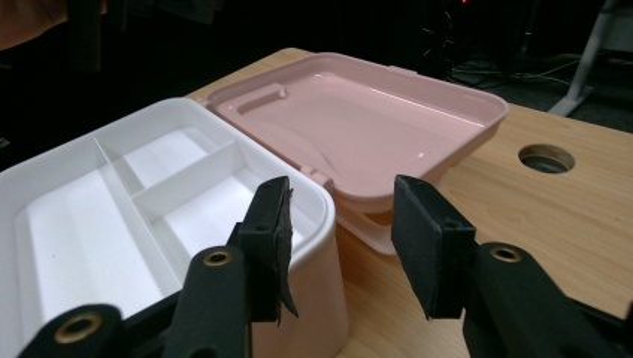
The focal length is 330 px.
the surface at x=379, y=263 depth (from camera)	27.7 cm
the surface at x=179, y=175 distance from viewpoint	20.3 cm
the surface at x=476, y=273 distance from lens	6.7 cm
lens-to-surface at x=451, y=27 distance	178.4 cm
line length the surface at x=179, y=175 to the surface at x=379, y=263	17.5 cm
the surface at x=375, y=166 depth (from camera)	23.3 cm
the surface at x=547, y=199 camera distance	29.7 cm
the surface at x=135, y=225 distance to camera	20.3 cm
